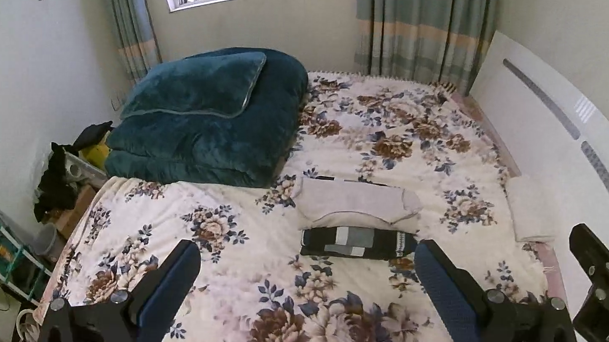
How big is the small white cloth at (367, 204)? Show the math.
Actual size ≈ 32.6 cm
Edge pixels: (294, 202), (421, 207)
Size in pixels = √((421 − 294)² + (207 − 202)²) = 127 px
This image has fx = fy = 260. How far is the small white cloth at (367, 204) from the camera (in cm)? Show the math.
Distance from the camera = focal length × actual size ÷ size in pixels = 260 × 32.6 ÷ 127 = 66.7 cm
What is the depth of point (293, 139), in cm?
100.0
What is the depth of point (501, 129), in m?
1.022
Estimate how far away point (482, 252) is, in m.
0.614
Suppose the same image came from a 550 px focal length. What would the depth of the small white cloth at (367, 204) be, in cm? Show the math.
Distance from the camera = focal length × actual size ÷ size in pixels = 550 × 32.6 ÷ 127 = 141.2 cm
